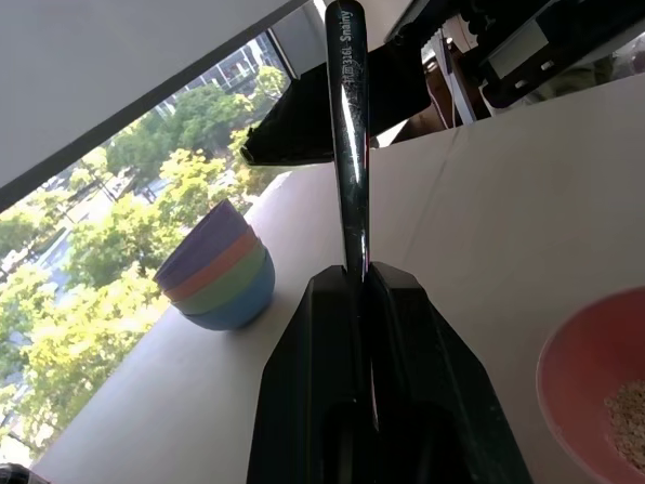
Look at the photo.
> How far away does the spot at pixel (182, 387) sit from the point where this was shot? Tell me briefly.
Somewhere near 47.7 centimetres.
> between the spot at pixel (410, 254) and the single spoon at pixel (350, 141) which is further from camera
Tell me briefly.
The spot at pixel (410, 254) is deeper.
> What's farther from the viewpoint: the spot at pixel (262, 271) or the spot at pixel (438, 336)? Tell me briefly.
It would be the spot at pixel (262, 271).
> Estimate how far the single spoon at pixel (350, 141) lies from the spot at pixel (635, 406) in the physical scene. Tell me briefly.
Roughly 22.2 centimetres.
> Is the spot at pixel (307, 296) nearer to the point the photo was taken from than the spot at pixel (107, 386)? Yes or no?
yes
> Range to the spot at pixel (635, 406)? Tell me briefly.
About 21.7 centimetres.
